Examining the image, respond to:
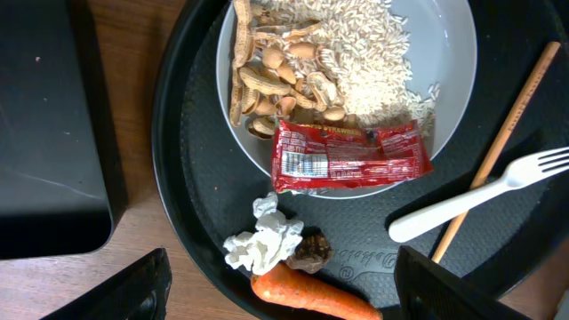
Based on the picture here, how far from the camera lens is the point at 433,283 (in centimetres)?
7.2

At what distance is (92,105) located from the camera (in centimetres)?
19.5

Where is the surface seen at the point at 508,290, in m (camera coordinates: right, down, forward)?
(0.205, 0.119, 0.263)

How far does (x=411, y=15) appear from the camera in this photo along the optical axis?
0.697ft

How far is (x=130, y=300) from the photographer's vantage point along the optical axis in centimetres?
7.1

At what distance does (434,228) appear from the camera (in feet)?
0.864

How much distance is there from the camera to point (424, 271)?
0.252ft

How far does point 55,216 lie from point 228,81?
181mm

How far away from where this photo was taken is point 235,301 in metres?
0.243

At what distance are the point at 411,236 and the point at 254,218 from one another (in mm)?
141

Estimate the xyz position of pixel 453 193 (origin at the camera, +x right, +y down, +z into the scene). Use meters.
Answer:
(0.150, 0.029, 0.256)

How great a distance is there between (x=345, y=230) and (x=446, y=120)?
0.123 m

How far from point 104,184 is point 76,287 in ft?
0.457

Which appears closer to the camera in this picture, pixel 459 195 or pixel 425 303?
pixel 425 303

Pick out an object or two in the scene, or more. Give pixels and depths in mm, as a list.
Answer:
- wrapper (346, 159): 198 mm
- tissue (262, 244): 227 mm

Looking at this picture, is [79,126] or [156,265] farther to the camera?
[79,126]

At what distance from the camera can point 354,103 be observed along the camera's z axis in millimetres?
215

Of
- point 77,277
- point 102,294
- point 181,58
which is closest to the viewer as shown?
point 102,294
